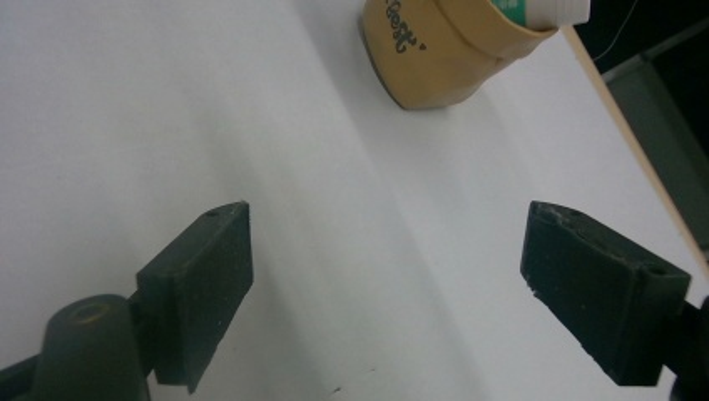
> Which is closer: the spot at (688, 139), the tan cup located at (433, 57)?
The tan cup located at (433, 57).
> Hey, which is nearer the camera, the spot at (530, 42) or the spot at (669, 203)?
The spot at (530, 42).
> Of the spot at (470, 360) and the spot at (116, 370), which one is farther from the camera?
The spot at (470, 360).
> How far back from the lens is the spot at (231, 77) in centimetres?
~16.6 centimeters.
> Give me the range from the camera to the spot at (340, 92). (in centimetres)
~19.7 centimeters.
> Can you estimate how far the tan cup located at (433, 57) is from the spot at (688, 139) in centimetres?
~157.2 centimeters.
